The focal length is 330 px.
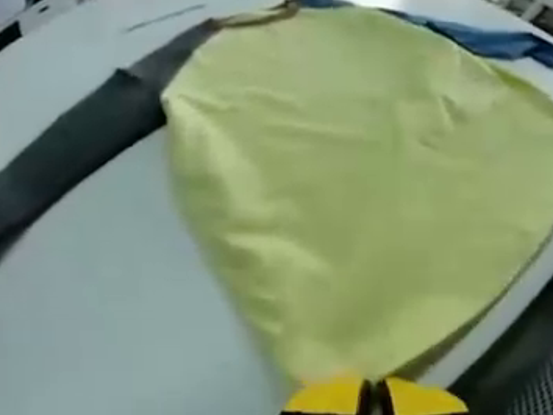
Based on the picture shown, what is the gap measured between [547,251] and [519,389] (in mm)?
92

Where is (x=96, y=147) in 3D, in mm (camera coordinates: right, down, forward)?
(-151, -51, 241)

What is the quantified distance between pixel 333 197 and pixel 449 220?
2.68 inches

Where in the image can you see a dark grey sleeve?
(55, 161)

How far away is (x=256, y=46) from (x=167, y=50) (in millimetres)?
108

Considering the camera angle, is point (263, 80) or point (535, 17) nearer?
point (263, 80)

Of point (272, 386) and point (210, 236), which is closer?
point (272, 386)

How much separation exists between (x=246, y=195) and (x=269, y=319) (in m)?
0.075

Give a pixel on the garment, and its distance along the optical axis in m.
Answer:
[374, 169], 0.199 m

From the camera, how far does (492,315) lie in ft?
0.431

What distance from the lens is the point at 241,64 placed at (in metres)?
0.300

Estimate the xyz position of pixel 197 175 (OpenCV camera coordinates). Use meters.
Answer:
(-0.051, -0.021, 0.208)

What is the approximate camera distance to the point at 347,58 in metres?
0.297

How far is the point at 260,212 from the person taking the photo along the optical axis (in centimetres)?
18.4

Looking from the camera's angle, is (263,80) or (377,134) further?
(263,80)

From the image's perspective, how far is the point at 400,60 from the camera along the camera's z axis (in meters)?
0.293

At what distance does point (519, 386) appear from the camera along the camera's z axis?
0.106 meters

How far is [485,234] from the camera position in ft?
0.529

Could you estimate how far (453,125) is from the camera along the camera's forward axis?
226mm
